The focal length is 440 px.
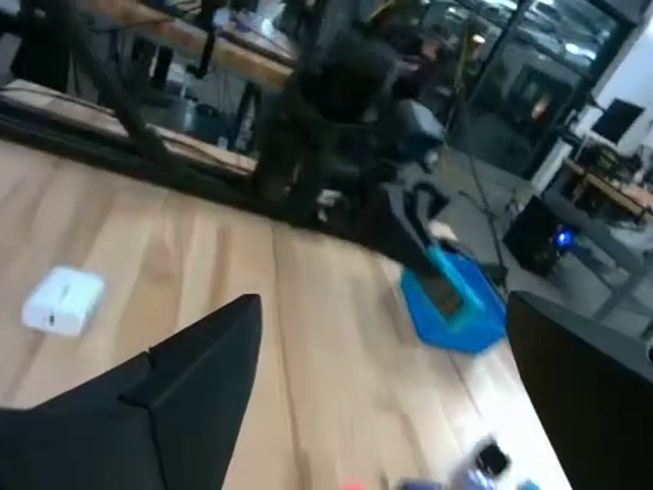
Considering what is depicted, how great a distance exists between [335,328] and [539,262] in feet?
10.870

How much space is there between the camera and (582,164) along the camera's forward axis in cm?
359.4

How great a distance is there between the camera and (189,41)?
1.374 metres

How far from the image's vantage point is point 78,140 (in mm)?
545

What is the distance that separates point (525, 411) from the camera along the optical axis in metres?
0.494

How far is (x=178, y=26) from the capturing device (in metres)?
1.352

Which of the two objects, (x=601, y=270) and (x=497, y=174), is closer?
(x=601, y=270)

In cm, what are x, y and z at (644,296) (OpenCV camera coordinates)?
(249.0, 40.1, 328.6)

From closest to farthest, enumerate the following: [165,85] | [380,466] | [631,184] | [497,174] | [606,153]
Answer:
1. [380,466]
2. [165,85]
3. [631,184]
4. [606,153]
5. [497,174]

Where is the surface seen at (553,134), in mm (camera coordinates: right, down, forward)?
(2793, -1367, 5244)

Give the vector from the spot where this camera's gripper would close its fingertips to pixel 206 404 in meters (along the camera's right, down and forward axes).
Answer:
(-0.038, 0.009, -0.032)

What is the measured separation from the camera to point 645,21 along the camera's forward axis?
4.740 m

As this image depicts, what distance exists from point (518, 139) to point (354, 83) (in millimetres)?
5579

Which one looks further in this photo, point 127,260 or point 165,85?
point 165,85

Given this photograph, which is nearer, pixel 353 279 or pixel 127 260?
pixel 127 260

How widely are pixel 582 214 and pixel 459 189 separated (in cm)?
121.9

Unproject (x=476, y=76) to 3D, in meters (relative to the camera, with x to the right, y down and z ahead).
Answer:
(1.734, -1.935, 4.955)

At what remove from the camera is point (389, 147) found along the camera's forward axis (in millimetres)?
368

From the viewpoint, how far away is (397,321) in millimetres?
538

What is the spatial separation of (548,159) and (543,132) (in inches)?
14.18

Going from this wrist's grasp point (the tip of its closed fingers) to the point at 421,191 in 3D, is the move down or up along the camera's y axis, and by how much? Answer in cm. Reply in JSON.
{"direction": "up", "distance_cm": 6.6}

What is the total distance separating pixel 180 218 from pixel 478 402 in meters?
0.398

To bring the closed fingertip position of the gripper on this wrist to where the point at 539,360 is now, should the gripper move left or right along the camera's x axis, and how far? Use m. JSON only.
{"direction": "right", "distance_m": 0.027}

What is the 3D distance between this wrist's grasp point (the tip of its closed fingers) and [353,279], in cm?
47.1

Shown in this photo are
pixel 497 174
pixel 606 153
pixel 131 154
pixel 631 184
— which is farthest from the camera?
pixel 497 174

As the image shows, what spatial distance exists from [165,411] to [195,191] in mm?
547

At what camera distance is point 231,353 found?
0.285 ft
